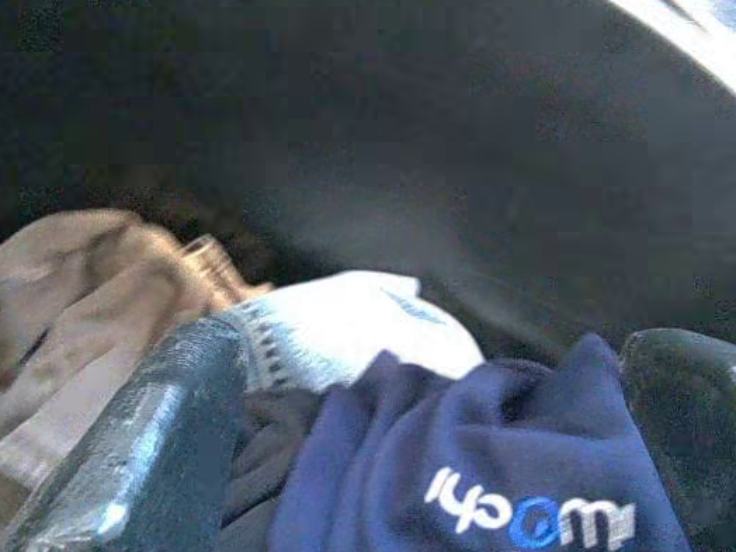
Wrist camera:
the surface at 521,308 camera range = 9.7 inches
3D distance between the surface at 521,308 and the navy garment at 490,524 = 5.4 inches
depth at the surface at 704,55 = 5.2 inches
farther from camera (the surface at 186,430 vs the navy garment at 490,524) = the navy garment at 490,524
the surface at 705,148 depth value = 5.9 inches
Distance (the surface at 186,430, the surface at 641,349) = 2.9 inches
the surface at 704,55 / the surface at 705,148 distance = 1.1 inches
depth to the surface at 641,349 = 3.7 inches
